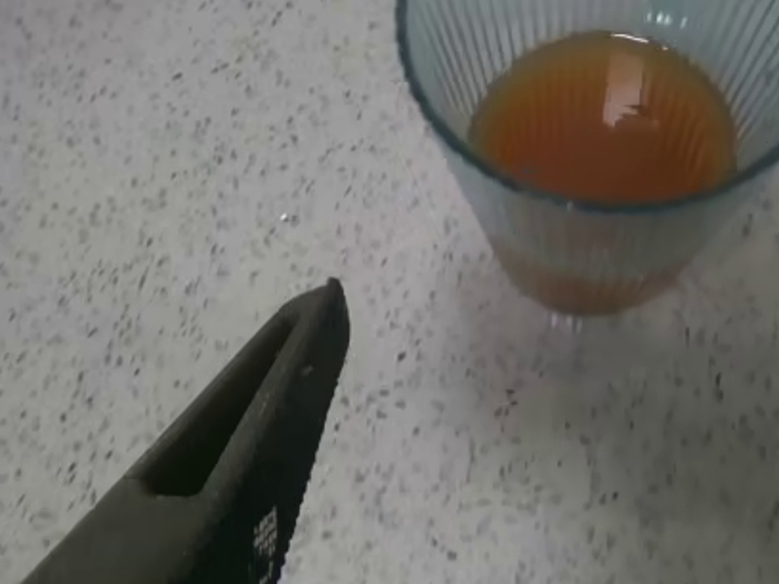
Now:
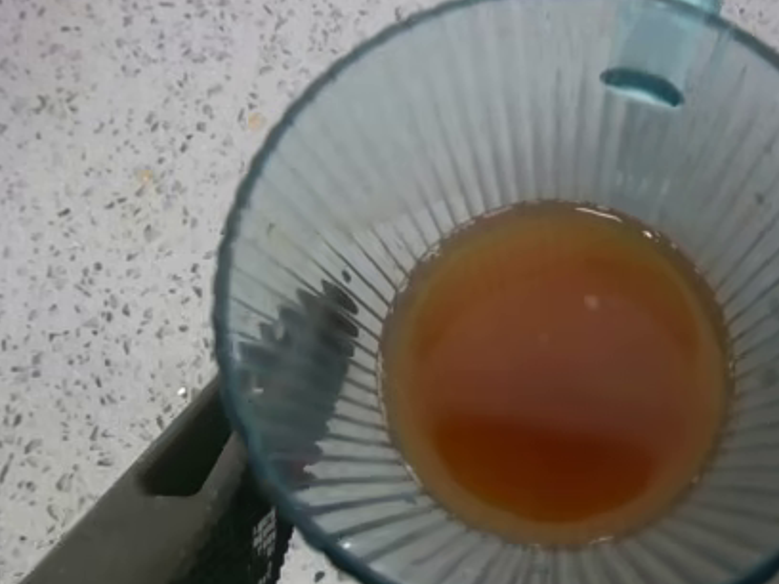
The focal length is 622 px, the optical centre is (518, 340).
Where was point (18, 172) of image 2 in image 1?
[135, 44]
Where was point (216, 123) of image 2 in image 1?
[303, 2]
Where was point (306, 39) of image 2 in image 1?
out of view
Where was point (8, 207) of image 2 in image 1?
[129, 72]
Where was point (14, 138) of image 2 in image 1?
[130, 16]
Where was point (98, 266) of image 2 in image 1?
[208, 120]
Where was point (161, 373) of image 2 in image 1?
[266, 204]
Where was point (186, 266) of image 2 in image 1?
[283, 119]
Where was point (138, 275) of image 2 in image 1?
[243, 127]
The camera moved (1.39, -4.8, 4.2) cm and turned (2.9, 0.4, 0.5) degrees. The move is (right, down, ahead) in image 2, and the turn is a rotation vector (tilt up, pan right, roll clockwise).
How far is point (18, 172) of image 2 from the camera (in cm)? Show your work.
In image 1: (135, 44)
Lens distortion: too large to triangulate
Depth ≈ 20.9 cm
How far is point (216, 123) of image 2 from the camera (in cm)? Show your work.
In image 1: (303, 2)
Lens distortion: small
Corrected for the turn = (303, 2) rotated by (-2.9, -0.4, -0.5) degrees = (301, 43)
Shift in x = 301 − 216 = 85 px
Pixels from centre = 301 − 518 = -217 px
Depth = (focal length × move right − pixels from centre × move ahead) ÷ shift = (622 × 1.39 − (-217) × 4.2) ÷ 85 = (864.58 − (-911.4)) ÷ 85 = 1775.98 ÷ 85 = 20.9 cm
